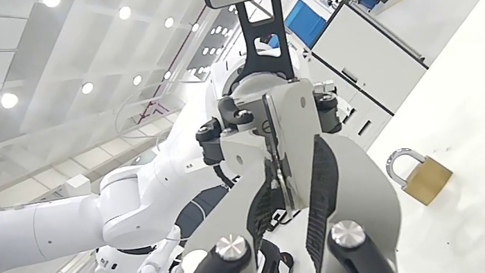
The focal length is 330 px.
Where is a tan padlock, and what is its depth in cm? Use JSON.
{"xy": [427, 179], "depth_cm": 33.4}
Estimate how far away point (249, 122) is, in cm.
21.4
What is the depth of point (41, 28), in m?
4.035
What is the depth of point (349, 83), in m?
2.093
